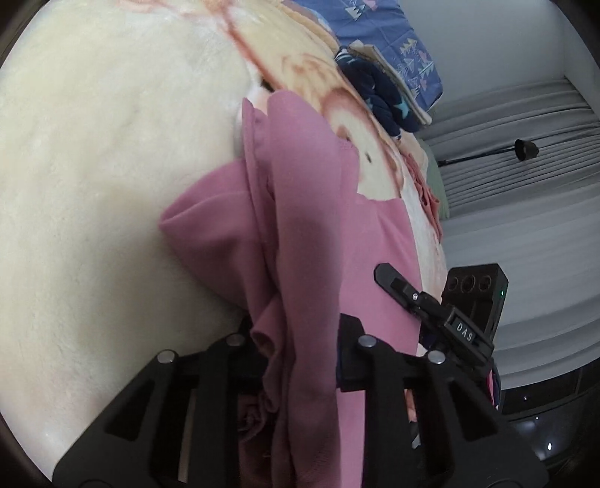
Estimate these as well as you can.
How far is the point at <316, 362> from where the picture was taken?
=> approx. 2.6 in
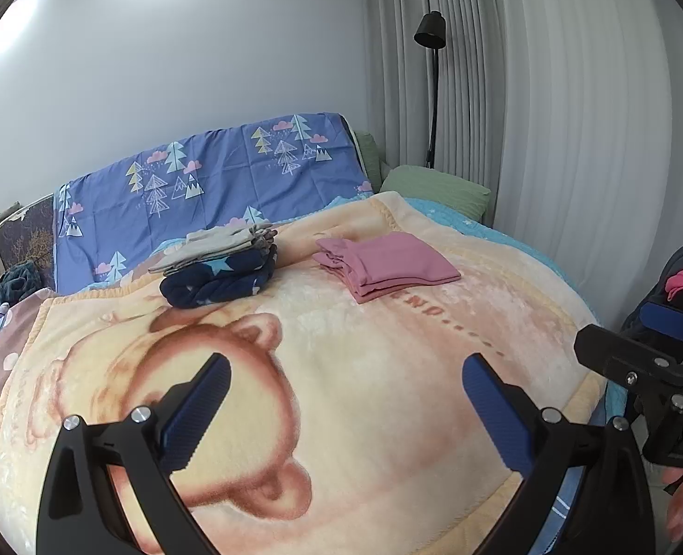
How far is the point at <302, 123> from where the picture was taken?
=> approx. 47.5 in
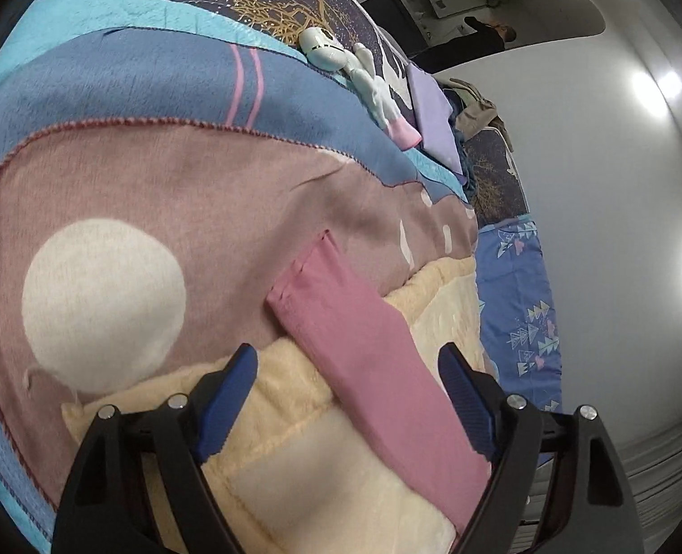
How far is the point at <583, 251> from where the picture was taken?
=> approx. 40.1 in
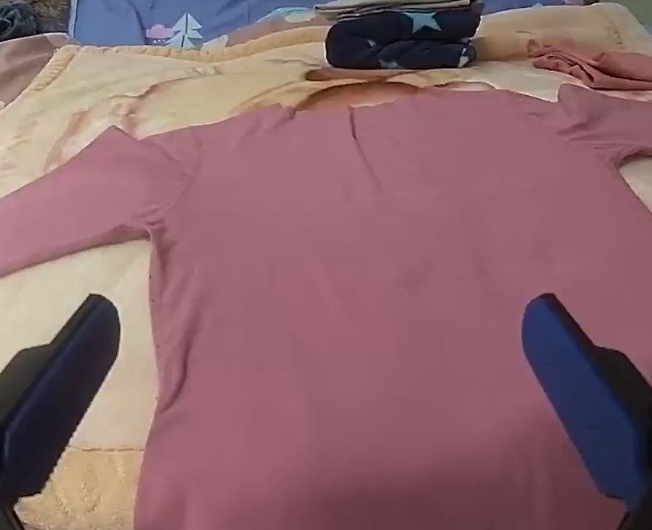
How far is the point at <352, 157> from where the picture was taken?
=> approx. 17.1 in
